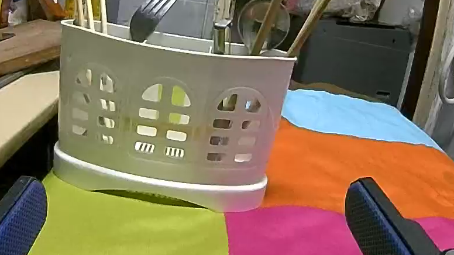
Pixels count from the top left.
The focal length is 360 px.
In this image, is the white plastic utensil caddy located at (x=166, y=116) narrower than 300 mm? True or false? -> true
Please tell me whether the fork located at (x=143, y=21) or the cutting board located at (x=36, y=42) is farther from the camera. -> the cutting board
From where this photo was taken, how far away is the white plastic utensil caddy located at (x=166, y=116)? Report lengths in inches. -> approx. 10.1 in
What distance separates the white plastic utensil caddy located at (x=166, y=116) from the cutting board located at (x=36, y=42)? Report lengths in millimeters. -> approx. 392 mm
